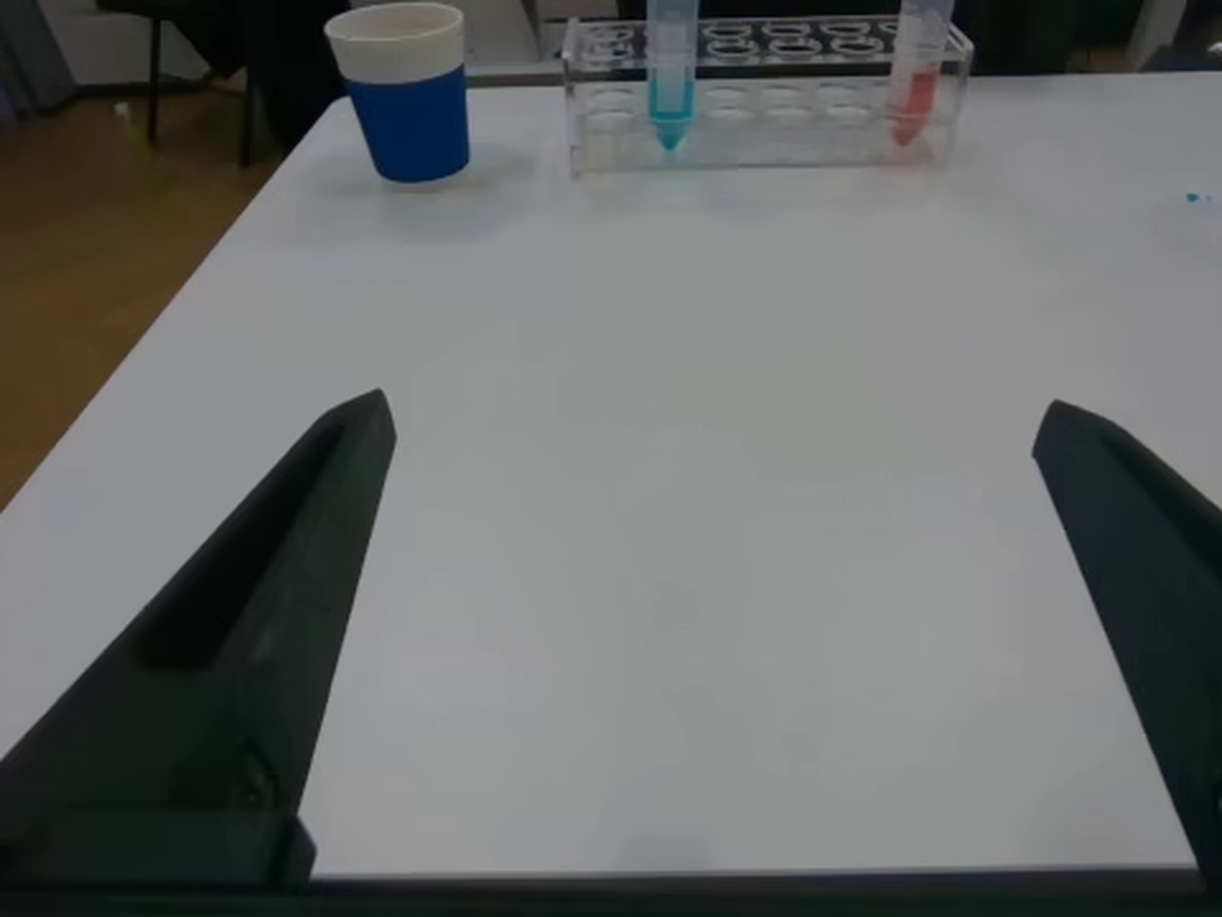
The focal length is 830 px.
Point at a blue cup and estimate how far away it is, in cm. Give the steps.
Location: (406, 128)
Endpoints: (351, 96), (465, 89)
Size in the image = sqrt((465 - 351)^2 + (96 - 89)^2) = 114 px
Real size ≈ 6.3 cm
Distance from the camera = focal length * real size / size in the image = 830 * 6.3 / 114 = 45.9 cm
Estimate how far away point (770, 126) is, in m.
0.496
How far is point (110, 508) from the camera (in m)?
0.312
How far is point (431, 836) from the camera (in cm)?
22.0
